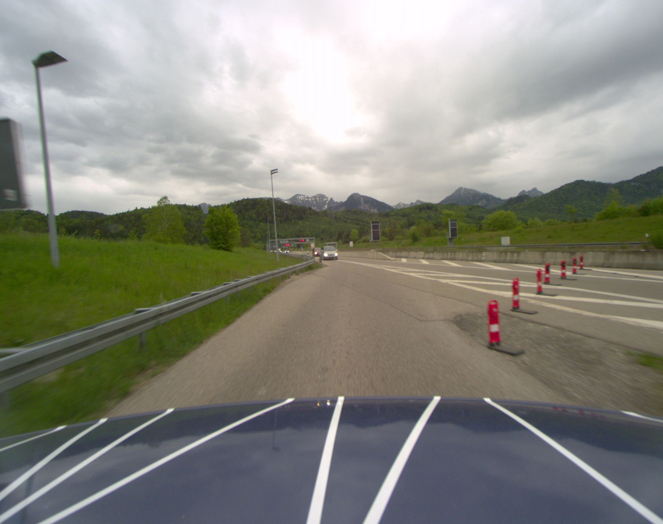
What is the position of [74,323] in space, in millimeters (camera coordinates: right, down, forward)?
(-4439, 1056, 5141)

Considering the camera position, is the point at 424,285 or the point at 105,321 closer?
the point at 105,321

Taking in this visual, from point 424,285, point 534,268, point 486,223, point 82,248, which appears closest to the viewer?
point 424,285

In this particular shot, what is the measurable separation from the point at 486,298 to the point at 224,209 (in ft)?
107

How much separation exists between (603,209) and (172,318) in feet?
208

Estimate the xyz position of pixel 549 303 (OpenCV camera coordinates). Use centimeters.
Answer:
(568, 108, 720)

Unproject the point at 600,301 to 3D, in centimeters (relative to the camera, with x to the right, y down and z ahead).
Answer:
(704, 101, 719)

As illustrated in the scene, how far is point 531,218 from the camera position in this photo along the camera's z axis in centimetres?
5491

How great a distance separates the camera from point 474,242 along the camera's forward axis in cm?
5170

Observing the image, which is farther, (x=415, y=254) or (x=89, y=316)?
(x=415, y=254)

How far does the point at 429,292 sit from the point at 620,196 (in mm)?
59632

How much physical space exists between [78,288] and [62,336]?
3.16 m

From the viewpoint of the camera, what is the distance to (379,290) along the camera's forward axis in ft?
35.5

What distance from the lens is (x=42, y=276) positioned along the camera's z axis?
7.60 metres

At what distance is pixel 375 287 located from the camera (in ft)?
37.8

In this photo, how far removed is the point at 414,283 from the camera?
11.8 metres

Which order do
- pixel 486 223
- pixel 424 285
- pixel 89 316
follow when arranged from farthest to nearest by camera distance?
1. pixel 486 223
2. pixel 424 285
3. pixel 89 316

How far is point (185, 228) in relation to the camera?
43896 millimetres

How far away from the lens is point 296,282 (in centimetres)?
1533

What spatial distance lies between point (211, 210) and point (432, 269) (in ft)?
90.4

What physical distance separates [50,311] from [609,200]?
68.5 m

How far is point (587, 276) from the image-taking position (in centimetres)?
1202
